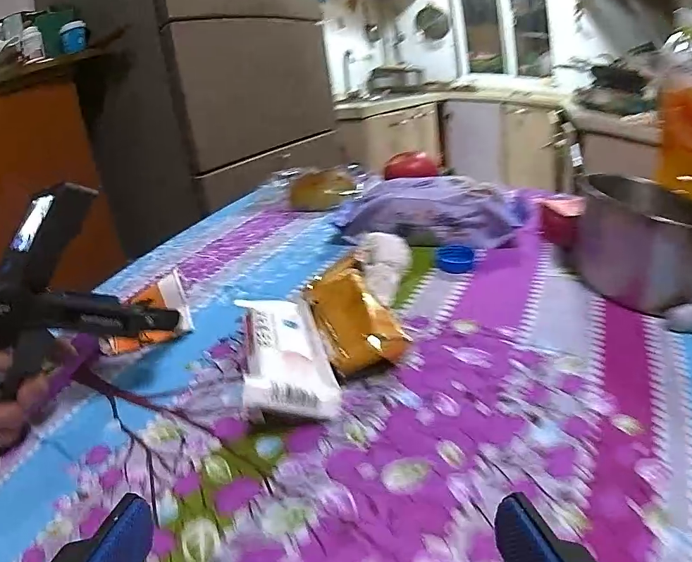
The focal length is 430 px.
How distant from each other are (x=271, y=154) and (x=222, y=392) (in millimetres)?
852

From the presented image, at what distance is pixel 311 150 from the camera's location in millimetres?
1172

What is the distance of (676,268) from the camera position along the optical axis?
11.25 inches

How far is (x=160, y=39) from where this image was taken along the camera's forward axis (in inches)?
28.88

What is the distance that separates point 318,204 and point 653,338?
43.6cm

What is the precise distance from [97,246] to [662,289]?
1027 millimetres

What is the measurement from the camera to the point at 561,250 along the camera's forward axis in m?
0.42

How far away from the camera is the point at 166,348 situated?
33.3 centimetres

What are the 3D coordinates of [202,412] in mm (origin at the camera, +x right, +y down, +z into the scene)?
(-93, 82, 259)

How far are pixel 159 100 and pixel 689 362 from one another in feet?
3.17

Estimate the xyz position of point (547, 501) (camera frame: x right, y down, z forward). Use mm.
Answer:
(101, 102, 175)

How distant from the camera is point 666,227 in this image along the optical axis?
27.7 cm

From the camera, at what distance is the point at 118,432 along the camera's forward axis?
0.816ft

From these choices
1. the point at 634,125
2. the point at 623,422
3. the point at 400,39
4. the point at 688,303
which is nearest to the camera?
the point at 623,422

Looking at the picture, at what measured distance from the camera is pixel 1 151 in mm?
639

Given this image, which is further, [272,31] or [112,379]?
[272,31]

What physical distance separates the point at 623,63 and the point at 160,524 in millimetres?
2419

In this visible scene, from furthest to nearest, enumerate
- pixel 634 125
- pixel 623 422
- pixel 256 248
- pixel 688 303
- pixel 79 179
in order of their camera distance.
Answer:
pixel 634 125, pixel 79 179, pixel 256 248, pixel 688 303, pixel 623 422

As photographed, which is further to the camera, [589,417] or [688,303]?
[688,303]

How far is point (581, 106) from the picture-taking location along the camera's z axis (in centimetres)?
179.3

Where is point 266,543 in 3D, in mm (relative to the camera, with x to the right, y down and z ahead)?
(-37, 120, 172)

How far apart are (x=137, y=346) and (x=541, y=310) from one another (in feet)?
1.12

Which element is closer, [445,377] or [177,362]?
[445,377]
